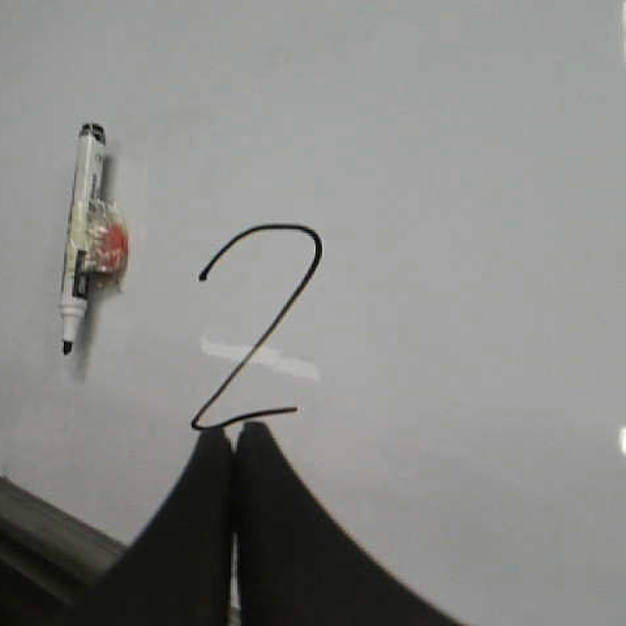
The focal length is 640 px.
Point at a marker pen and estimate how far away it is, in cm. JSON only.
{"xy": [84, 235], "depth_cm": 35.6}
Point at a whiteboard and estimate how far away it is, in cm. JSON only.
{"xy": [440, 171], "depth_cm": 26.7}
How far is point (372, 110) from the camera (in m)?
0.292
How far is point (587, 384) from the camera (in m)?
0.220
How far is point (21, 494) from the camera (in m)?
0.369
